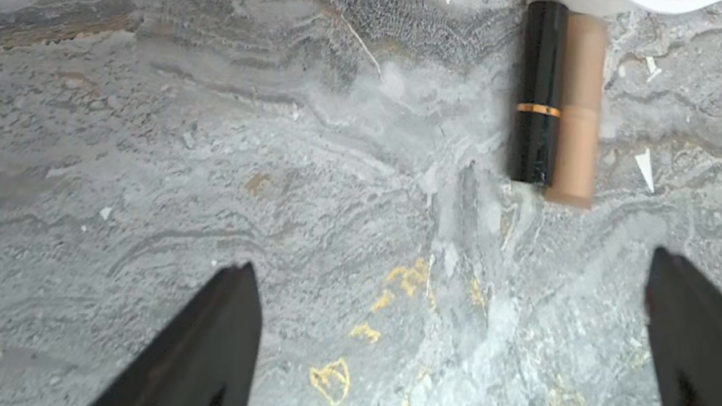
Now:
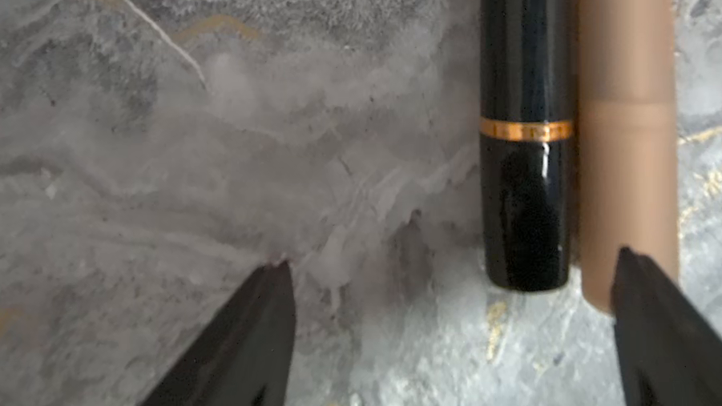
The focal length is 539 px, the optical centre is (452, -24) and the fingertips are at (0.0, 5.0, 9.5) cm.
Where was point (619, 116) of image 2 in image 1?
[579, 113]
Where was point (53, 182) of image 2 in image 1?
[297, 111]
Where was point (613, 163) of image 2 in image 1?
[575, 137]
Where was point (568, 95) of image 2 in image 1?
[559, 100]
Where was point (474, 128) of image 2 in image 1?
[505, 122]
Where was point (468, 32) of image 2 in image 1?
[506, 75]
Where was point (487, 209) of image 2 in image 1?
[515, 155]
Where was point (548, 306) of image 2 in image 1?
[531, 220]
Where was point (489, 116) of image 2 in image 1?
[521, 109]
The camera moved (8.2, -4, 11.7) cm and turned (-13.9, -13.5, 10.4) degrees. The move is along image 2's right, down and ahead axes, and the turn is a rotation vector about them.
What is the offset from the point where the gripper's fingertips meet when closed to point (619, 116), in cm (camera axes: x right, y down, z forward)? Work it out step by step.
In image 1: (579, 113)
Lens distortion: small
With the camera's turn undone = (579, 113) rotated by (13.9, 13.5, -10.4) degrees = (731, -53)
Shift in y = -53 − 116 = -169 px
Pixels from centre = -53 − (-24) = -29 px
Depth = (focal length × move down − pixels from centre × move ahead) / shift = (539 × (-4) − (-29) × 11.7) / (-169) = (-2156 − (-339.3)) / (-169) = -1816.7 / (-169) = 10.7 cm
Right of the camera ≈ 3.3 cm
Down from the camera ≈ 2.6 cm
Offset = (right, down, depth) − fingertips = (3.3, 2.6, 10.7) − (0.0, 5.0, 9.5) = (3.3, -2.4, 1.2) cm
Between the fingers? no
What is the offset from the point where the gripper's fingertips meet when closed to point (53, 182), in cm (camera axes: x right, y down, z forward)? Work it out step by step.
In image 1: (297, 111)
Lens distortion: small
With the camera's turn undone = (297, 111) rotated by (13.9, 13.5, -10.4) degrees = (444, -12)
Shift in x = 444 − 53 = 391 px
Pixels from centre = 444 − 452 = -8 px
Depth = (focal length × move right − pixels from centre × move ahead) / shift = (539 × 8.2 − (-8) × 11.7) / 391 = (4419.8 − (-93.6)) / 391 = 4513.4 / 391 = 11.5 cm
Right of the camera ≈ -8.5 cm
Down from the camera ≈ 4.1 cm
Offset = (right, down, depth) − fingertips = (-8.5, 4.1, 11.5) − (0.0, 5.0, 9.5) = (-8.5, -0.9, 2.0) cm
Between the fingers? no
